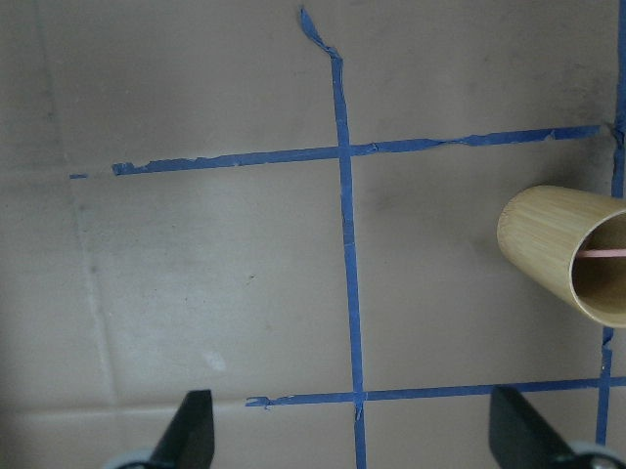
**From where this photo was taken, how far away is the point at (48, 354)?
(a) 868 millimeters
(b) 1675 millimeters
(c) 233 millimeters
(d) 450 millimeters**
d

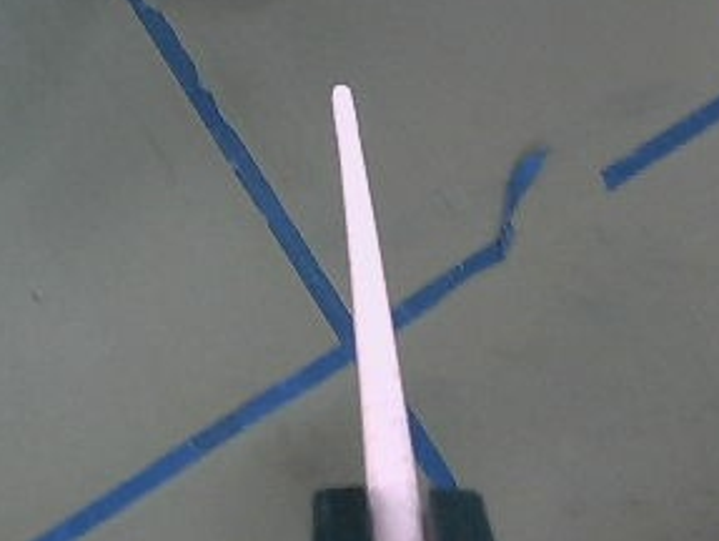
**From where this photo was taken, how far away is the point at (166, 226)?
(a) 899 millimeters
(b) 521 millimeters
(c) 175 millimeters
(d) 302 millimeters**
b

